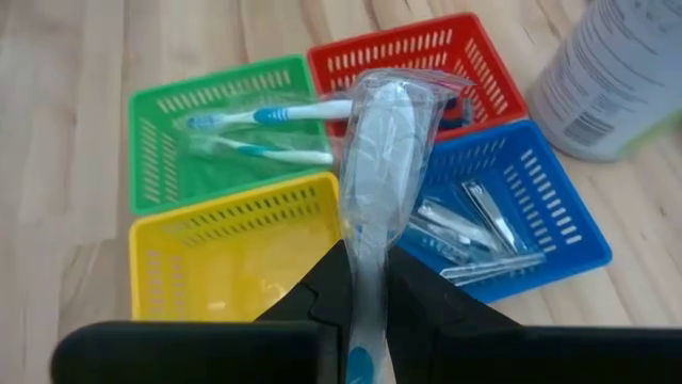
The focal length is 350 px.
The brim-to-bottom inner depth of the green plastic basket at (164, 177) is 5.5 cm.
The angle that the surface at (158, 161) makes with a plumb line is 10°.
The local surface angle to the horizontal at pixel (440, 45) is 78°.
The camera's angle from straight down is 22°.
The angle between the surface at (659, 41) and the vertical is 1°.
